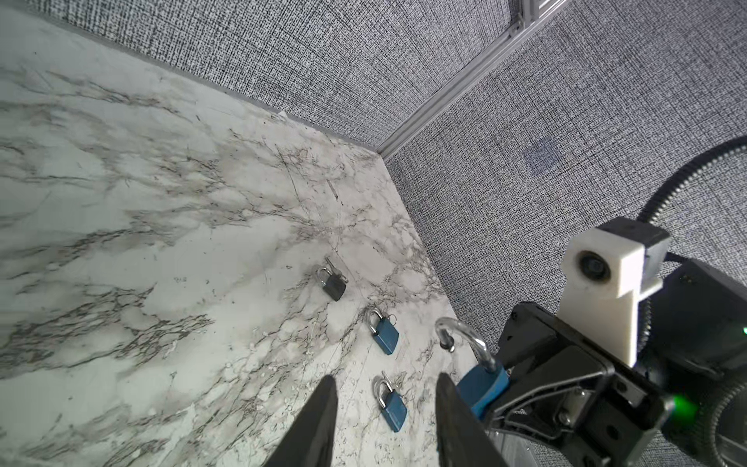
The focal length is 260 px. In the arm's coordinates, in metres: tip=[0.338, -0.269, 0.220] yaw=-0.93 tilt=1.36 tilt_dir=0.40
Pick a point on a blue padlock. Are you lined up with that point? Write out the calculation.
Blue padlock: at (483, 383)
Where the gripper would land, going straight down: (382, 390)
Gap right in the image: about 0.086 m
Gap up in the image: about 0.021 m
Image right, in the arm's axes = (cos(yaw), sin(yaw)) = (cos(-0.93), sin(-0.93)) = (0.598, -0.802)
Image up, in the arm's axes = (-sin(yaw), cos(yaw)) = (0.802, 0.598)
Move = gap right * image right + gap up * image up = 0.086 * (0.598, -0.802) + 0.021 * (0.802, 0.598) = (0.068, -0.056) m
New position = tip + move = (0.338, -0.269) + (0.068, -0.056) = (0.406, -0.325) m
Distance to move = sqrt(0.068^2 + (-0.056)^2) = 0.088 m
Lined up (within 0.02 m)? 0.088 >= 0.02, so no
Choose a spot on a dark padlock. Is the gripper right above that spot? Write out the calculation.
Dark padlock: at (335, 281)
Where the gripper would land, going straight down: (382, 390)
Gap right in the image: about 0.116 m (measured parallel to the ground, though from here the point appears left of the landing spot)
Gap up in the image: about 0.206 m
Image right, in the arm's axes = (cos(yaw), sin(yaw)) = (cos(-0.93), sin(-0.93)) = (0.598, -0.802)
Image up, in the arm's axes = (-sin(yaw), cos(yaw)) = (0.802, 0.598)
Move = gap right * image right + gap up * image up = 0.116 * (0.598, -0.802) + 0.206 * (0.802, 0.598) = (0.235, 0.030) m
New position = tip + move = (0.338, -0.269) + (0.235, 0.030) = (0.573, -0.239) m
Distance to move = sqrt(0.235^2 + 0.030^2) = 0.237 m
Lined up (within 0.02 m)? 0.237 >= 0.02, so no
